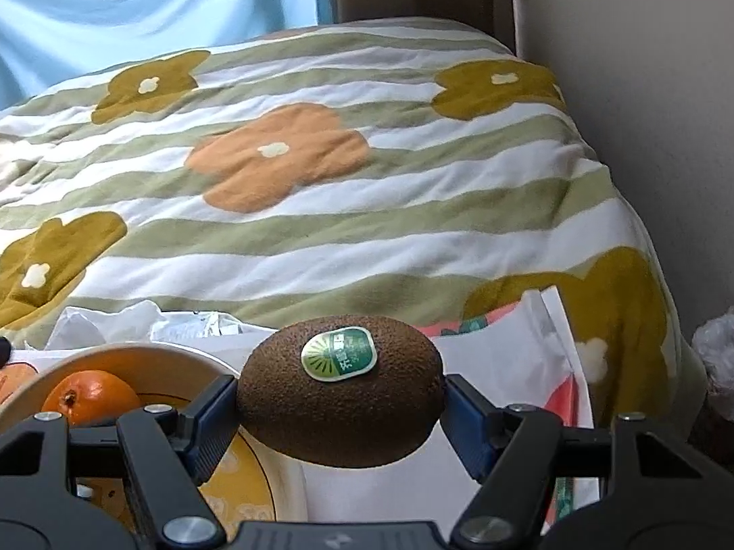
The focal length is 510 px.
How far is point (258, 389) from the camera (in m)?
0.125
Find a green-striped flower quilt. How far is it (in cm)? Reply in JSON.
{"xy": [262, 188], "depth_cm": 70.9}
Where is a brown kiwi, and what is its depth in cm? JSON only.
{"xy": [340, 397], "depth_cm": 11.7}
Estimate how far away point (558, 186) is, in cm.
59.5
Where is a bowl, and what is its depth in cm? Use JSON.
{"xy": [167, 357], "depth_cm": 25.4}
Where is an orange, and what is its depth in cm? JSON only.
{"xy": [93, 397], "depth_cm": 22.3}
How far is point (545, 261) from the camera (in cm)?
53.4
